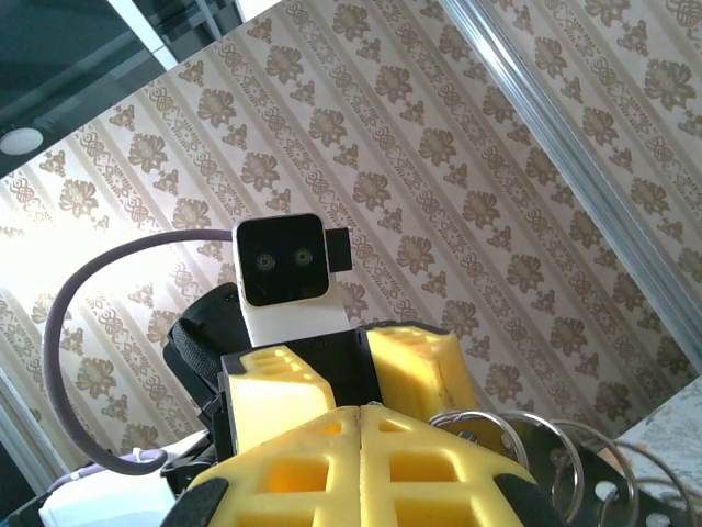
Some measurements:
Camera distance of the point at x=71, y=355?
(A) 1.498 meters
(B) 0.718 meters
(B) 0.718 meters
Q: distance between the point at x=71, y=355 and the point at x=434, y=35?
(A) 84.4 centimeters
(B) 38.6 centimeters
(A) 84.4 centimeters
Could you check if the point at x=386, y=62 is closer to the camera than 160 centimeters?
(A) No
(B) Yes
(B) Yes
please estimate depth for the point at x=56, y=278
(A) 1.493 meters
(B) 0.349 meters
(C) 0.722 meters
(C) 0.722 meters
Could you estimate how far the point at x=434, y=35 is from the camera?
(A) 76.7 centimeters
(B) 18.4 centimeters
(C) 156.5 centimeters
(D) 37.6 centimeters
(A) 76.7 centimeters
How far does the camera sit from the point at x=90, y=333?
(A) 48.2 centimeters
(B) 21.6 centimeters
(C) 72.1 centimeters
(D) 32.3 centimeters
(C) 72.1 centimeters
